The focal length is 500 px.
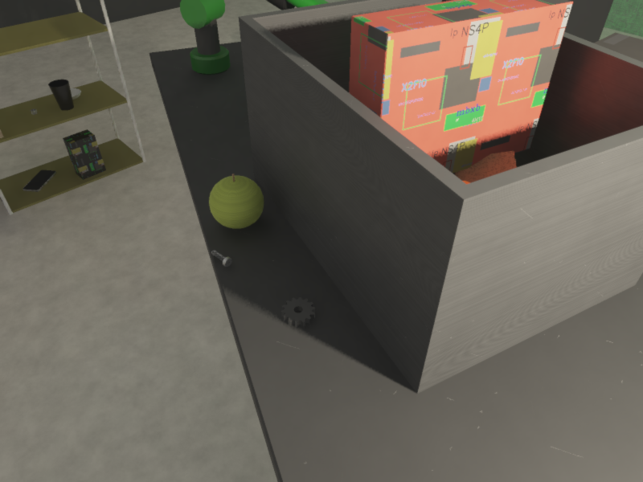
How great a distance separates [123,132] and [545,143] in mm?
2182

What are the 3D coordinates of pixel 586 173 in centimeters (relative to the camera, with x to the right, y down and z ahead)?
(19.3, -4.9, 36.3)

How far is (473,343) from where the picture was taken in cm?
44.7

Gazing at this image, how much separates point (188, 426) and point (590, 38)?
1918 mm

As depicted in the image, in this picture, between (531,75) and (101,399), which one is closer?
(531,75)

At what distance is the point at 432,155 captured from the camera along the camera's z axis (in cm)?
50.9

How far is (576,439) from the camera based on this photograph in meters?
0.423

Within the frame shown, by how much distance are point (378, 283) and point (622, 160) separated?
21.8 cm

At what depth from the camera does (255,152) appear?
67.8 centimetres

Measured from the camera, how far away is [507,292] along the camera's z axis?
1.371ft

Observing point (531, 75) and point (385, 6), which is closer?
point (531, 75)

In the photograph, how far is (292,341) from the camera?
1.637ft

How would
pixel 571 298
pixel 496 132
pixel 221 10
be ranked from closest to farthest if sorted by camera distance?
pixel 571 298, pixel 496 132, pixel 221 10

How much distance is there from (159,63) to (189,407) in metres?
0.839

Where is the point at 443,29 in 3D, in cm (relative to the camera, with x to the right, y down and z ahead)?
(10.4, -18.1, 42.6)

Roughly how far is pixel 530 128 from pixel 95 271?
1.500 metres

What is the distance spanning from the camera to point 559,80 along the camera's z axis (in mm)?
555

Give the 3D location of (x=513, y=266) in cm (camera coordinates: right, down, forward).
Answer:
(15.2, 2.0, 39.5)

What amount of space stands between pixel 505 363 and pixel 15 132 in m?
1.888

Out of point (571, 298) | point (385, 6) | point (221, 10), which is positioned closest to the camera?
point (571, 298)

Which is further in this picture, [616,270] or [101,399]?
[101,399]

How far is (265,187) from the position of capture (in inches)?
27.09

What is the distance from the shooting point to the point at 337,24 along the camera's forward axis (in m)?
0.628
